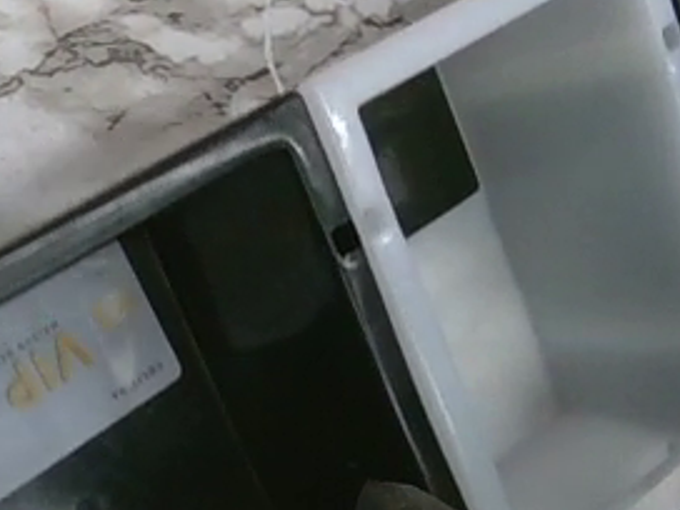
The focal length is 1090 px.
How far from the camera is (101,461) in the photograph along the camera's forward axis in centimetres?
29.7

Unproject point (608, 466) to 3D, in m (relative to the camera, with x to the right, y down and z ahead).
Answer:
(0.082, 0.068, 0.364)

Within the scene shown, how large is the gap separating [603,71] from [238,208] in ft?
0.401

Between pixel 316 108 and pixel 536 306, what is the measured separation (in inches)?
6.80

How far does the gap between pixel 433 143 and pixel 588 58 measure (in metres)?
0.059

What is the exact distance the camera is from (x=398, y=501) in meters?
0.138

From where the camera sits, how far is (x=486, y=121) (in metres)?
0.372

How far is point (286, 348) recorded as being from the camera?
285 millimetres

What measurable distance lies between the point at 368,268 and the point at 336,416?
46 mm

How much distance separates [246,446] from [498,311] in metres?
0.112

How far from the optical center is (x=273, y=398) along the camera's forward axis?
0.301 meters

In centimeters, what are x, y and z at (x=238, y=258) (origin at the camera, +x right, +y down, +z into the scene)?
(-2.6, 0.1, 27.9)

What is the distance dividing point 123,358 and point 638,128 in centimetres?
15.8

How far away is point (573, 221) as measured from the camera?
14.50 inches

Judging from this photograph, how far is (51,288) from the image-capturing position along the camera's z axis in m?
0.290

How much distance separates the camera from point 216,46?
32.7 centimetres

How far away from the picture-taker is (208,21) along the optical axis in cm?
32.5

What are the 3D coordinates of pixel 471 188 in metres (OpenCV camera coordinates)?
(0.041, -0.021, 0.385)
